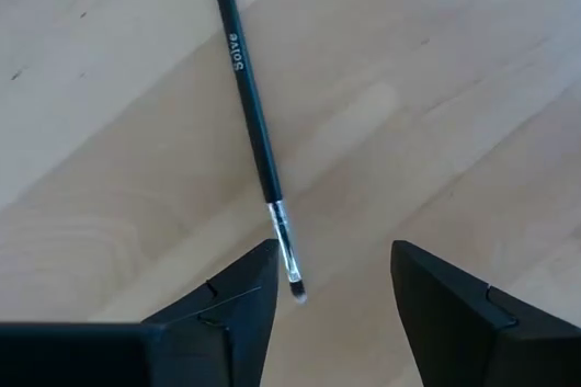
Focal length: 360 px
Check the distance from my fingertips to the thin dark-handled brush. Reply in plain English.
Approximately 5.1 centimetres.

